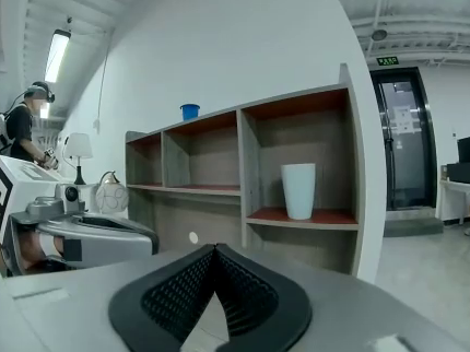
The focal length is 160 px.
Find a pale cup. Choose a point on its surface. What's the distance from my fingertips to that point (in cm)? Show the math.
Where the fingertips would meet: at (208, 244), depth ≈ 10.7 cm
Pale cup: at (300, 190), depth ≈ 33.5 cm
Ahead = object depth − fingertip depth = 33.5 − 10.7 = 22.8 cm
Right of the fingertips ≈ 18.3 cm
Down from the fingertips ≈ -0.1 cm
Total distance = √(ahead² + right² + down²) = √(22.8² + 18.3² + (-0.1)²) = 29.2 cm
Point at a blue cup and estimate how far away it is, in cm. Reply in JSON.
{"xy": [189, 112], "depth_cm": 56.8}
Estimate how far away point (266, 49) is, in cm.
48.5
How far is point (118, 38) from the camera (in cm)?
131.9
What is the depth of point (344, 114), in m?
0.346
